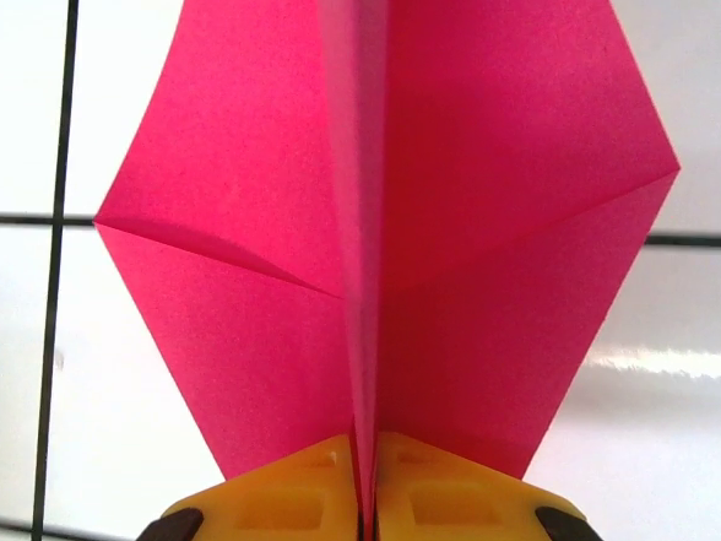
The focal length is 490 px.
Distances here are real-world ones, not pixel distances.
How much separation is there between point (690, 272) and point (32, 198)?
0.197 metres

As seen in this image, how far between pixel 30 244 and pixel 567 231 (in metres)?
0.162

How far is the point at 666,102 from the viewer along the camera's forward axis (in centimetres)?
12.4

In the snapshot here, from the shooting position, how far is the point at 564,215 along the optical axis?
0.084 metres

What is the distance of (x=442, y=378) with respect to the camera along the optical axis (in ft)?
0.283

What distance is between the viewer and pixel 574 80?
8.2 centimetres

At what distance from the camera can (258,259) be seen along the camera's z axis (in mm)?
86

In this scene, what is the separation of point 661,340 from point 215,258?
0.110 metres

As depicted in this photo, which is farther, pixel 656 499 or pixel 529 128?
pixel 656 499

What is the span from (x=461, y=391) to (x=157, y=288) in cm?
5.9

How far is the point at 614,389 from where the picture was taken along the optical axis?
0.123 m

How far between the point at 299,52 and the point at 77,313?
4.68 inches

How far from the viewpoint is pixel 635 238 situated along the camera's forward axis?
0.288 feet

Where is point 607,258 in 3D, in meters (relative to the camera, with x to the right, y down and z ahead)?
(0.044, -0.002, 0.087)

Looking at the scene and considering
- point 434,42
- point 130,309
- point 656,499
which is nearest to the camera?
point 434,42

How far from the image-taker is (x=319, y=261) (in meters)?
0.085

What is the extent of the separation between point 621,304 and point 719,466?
0.045 metres

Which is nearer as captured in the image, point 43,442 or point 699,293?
point 699,293

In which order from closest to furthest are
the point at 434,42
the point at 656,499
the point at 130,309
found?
the point at 434,42 → the point at 656,499 → the point at 130,309

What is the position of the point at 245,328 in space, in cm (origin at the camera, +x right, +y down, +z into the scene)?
(-2.1, 1.1, 8.8)

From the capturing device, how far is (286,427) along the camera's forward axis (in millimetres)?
91

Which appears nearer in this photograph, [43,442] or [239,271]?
[239,271]

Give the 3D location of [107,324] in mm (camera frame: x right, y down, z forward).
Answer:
(-80, 17, 151)
